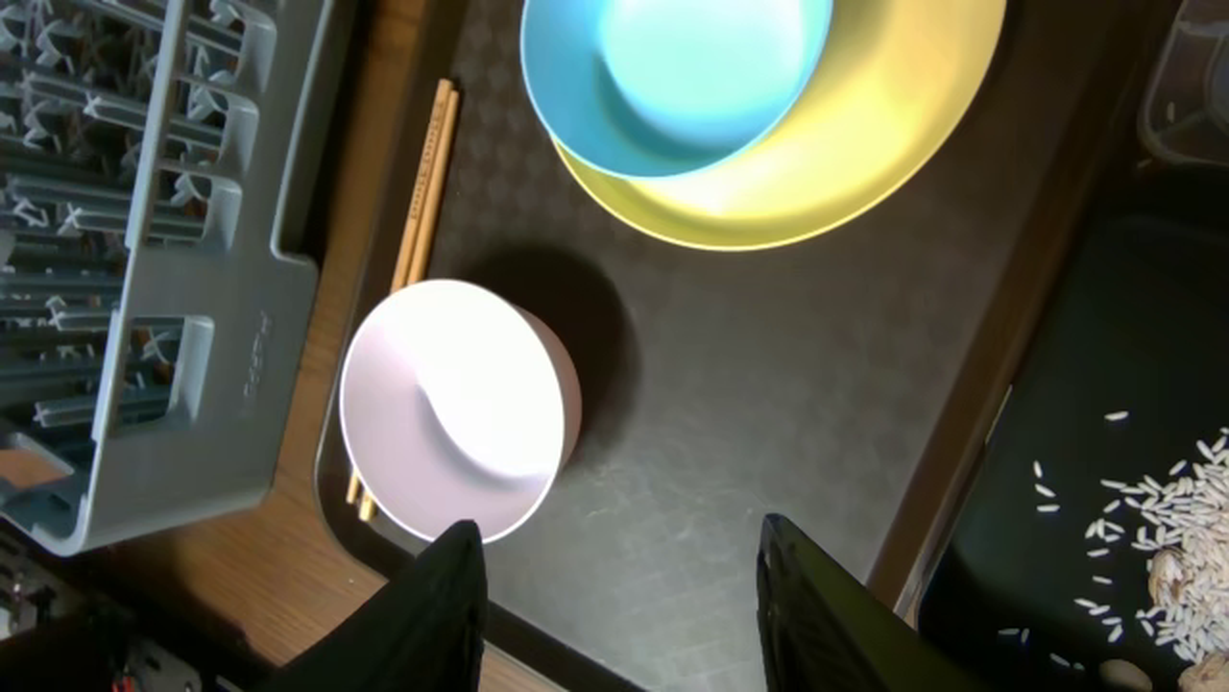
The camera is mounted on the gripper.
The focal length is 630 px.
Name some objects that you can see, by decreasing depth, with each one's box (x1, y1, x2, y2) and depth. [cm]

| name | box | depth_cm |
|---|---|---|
| pink bowl | [340, 281, 582, 542] | 32.9 |
| wooden chopstick | [346, 79, 459, 523] | 32.6 |
| blue bowl | [520, 0, 833, 179] | 28.1 |
| gray plastic dish rack | [0, 0, 353, 556] | 26.7 |
| dark brown tray | [317, 0, 1148, 690] | 26.6 |
| yellow plate | [555, 0, 1006, 250] | 24.1 |
| black tray | [918, 171, 1229, 690] | 22.4 |

